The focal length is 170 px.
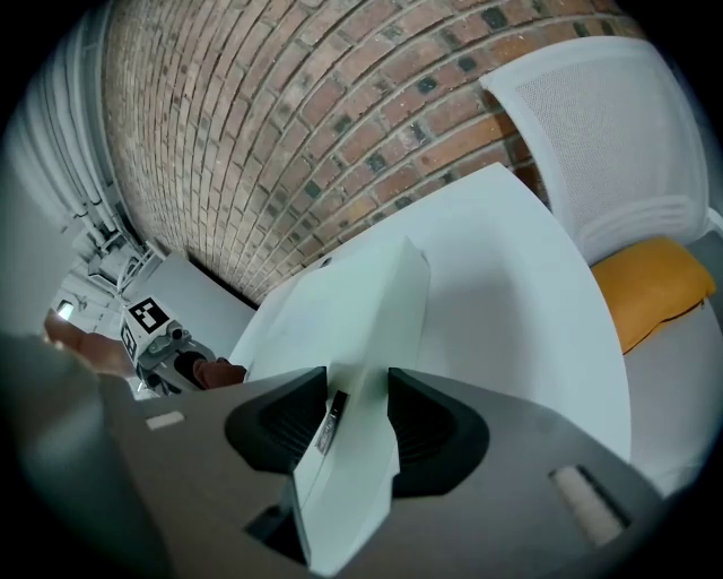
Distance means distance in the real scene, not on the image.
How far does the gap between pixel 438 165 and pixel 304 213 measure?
38.5 cm

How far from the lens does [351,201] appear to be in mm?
417

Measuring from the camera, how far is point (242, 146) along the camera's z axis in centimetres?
33.5

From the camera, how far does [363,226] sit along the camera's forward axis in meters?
0.469

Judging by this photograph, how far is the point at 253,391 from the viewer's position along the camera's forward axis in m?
0.058

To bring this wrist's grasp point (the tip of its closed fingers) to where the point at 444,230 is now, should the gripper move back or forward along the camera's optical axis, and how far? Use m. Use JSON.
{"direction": "forward", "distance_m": 0.118}

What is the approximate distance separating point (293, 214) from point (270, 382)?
1.762ft

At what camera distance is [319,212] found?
1.535 ft

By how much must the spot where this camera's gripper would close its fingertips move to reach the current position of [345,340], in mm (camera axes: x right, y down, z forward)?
(-4, -14, 14)

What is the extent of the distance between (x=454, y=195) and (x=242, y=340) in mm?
1090

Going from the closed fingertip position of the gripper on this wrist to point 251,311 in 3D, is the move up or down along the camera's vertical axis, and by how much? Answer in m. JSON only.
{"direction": "down", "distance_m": 0.140}

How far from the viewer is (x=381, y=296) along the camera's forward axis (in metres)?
0.124

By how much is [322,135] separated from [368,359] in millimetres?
432

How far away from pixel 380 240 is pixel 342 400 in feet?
1.014

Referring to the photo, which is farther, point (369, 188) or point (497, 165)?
point (369, 188)

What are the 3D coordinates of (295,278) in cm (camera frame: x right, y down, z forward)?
(-28.0, -3.5, 70.7)

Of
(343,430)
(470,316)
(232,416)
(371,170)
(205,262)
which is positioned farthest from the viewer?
(205,262)

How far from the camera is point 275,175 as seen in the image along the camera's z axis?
1.308ft

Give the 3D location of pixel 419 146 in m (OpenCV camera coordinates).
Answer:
(0.117, -0.278, 0.271)

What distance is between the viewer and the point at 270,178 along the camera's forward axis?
1.338 ft

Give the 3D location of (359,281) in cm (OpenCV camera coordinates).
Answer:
(-0.1, -0.5, 14.2)

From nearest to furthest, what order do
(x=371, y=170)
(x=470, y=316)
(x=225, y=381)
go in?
(x=470, y=316) < (x=225, y=381) < (x=371, y=170)

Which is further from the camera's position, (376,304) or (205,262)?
(205,262)

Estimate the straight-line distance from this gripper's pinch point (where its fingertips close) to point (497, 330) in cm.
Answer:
11.7

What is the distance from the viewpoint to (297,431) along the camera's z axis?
0.220ft

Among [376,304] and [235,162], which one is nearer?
[376,304]

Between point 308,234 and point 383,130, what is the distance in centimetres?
38.3
